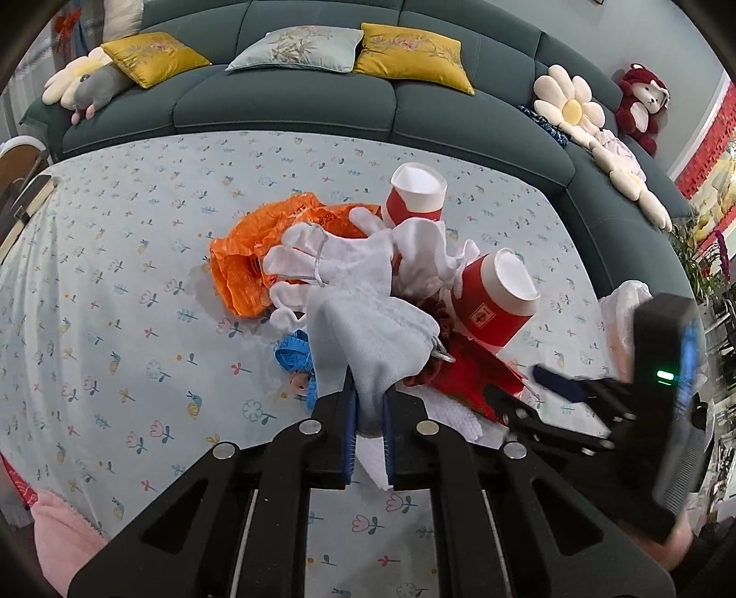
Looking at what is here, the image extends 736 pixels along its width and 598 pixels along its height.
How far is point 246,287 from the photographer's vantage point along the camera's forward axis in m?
0.22

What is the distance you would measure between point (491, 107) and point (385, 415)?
1.06 metres

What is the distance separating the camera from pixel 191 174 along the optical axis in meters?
0.31

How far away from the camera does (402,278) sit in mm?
233

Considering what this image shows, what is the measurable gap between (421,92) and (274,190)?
2.378ft

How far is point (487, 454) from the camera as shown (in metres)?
0.07

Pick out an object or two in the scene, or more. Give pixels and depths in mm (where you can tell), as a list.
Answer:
- pale grey-white glove [368,331]
- blue tape measure [292,352]: 203 mm
- orange plastic bag [244,272]: 225 mm
- green sofa [285,106]: 638 mm
- flowered tablecloth [138,322]: 200 mm

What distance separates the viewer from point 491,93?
94.8 cm

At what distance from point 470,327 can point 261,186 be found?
0.29m

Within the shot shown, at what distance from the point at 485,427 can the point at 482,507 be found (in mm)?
195

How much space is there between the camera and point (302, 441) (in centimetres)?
7.1

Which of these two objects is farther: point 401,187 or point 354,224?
point 354,224

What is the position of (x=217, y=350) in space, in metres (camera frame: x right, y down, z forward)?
(-0.125, 0.042, 0.207)

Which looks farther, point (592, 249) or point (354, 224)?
point (592, 249)

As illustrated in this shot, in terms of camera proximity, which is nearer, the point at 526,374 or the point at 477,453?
the point at 477,453

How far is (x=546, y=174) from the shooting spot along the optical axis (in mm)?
778

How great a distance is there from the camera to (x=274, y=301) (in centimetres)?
21.4

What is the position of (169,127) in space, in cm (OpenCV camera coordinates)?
(-63.7, -54.8, 60.9)
